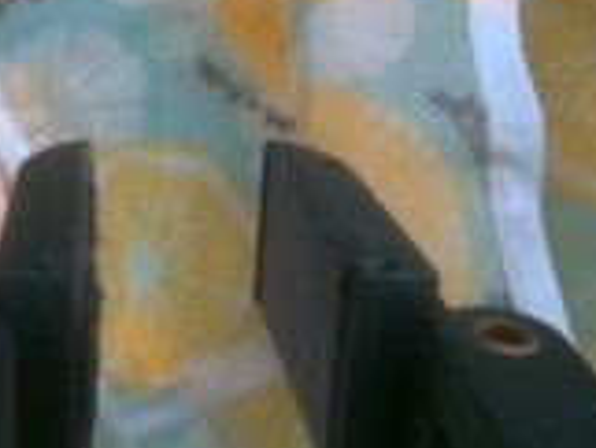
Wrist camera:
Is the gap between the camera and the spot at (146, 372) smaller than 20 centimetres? yep
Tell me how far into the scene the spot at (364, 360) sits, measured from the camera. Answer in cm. 8.1 centimetres
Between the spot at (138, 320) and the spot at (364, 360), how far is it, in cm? 8.9 centimetres
